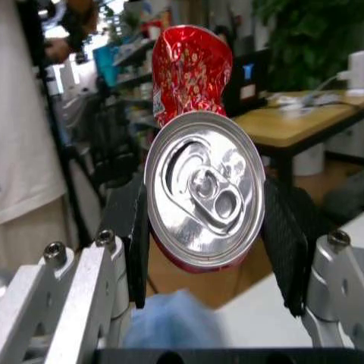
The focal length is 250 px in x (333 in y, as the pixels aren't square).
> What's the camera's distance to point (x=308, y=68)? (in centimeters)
213.5cm or so.
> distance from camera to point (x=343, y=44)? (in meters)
About 2.160m.
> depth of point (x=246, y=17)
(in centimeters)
Somewhere near 312.9cm.
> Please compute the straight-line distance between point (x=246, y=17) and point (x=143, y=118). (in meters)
Best guess: 1.635m.
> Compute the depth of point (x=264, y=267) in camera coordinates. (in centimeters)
Roughly 162.4cm from the viewpoint.
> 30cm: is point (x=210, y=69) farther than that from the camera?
No.
